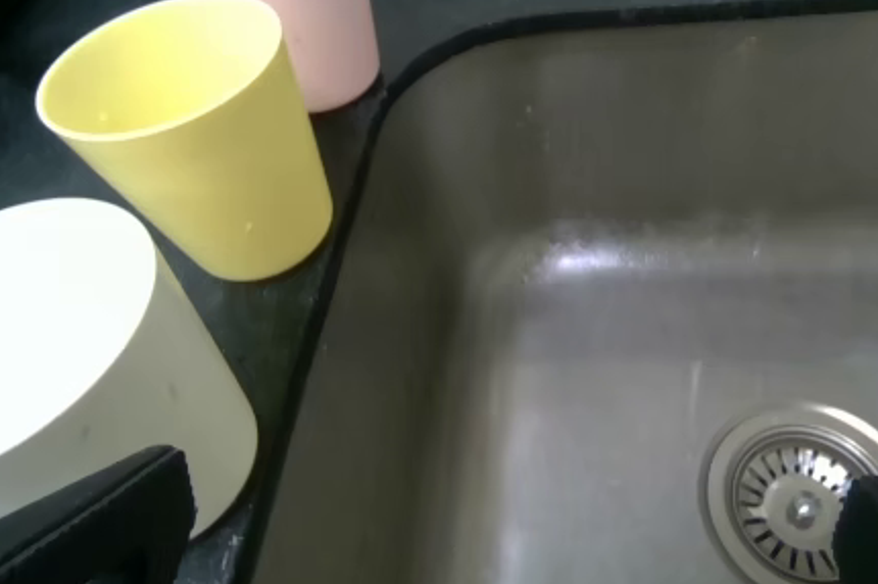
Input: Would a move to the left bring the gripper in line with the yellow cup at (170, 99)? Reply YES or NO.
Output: YES.
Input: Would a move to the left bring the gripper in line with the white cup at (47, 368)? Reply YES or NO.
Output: YES.
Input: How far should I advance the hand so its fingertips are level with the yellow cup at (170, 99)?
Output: 17.0 cm.
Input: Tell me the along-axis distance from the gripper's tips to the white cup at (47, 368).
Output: 3.8 cm.
